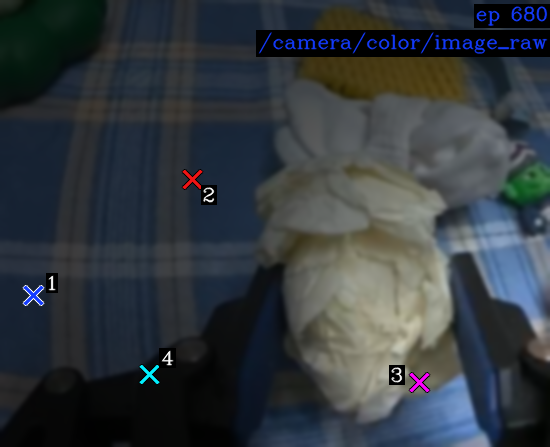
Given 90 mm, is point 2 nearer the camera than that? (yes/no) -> No.
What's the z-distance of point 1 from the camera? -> Point 1 sits about 145 mm away.
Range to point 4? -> Estimated at 78 mm.
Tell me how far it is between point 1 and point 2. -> The distance is about 77 mm.
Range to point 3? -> Estimated at 109 mm.
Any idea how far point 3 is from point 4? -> Best guess: 68 mm.
